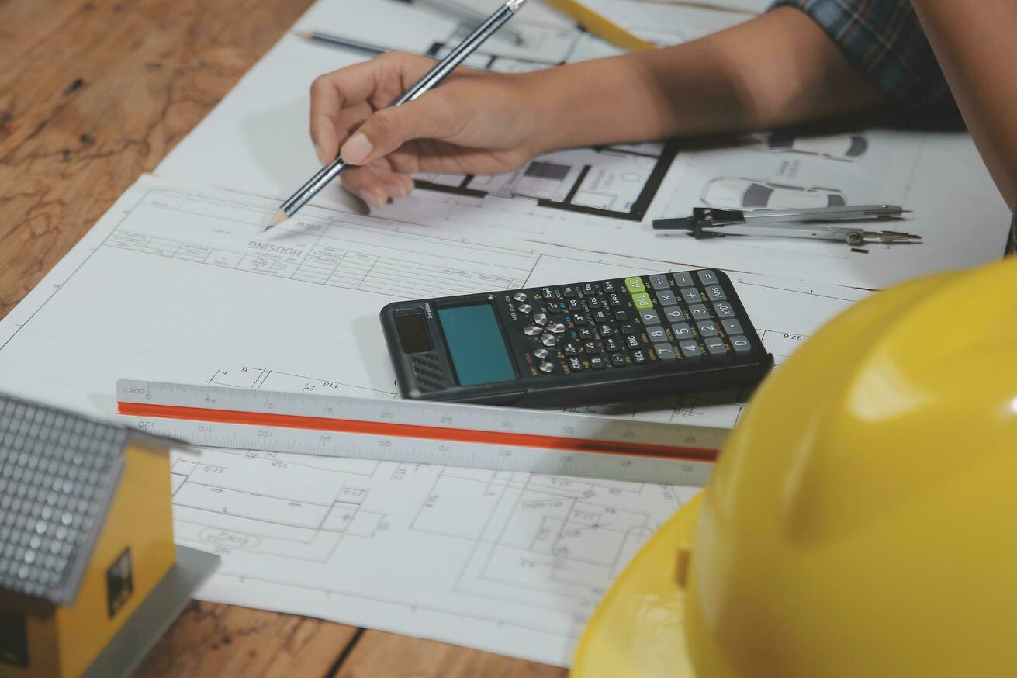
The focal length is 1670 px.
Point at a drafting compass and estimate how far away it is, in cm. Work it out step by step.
Location: (788, 223)
Edge pixels: (654, 221), (921, 237)
Apparent span = sqrt((921 - 654)^2 + (237 - 221)^2) = 267 px
Real span: about 12.8 cm
Depth = focal length * real span / apparent span = 1670 * 12.8 / 267 = 80.1 cm
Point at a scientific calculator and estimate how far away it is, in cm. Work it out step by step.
Location: (579, 342)
Edge pixels: (390, 352), (756, 335)
Apparent span = sqrt((756 - 390)^2 + (352 - 335)^2) = 366 px
Real span: about 15.4 cm
Depth = focal length * real span / apparent span = 1670 * 15.4 / 366 = 70.3 cm
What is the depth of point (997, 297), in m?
0.56
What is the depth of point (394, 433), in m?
0.68
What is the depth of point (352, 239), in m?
0.79
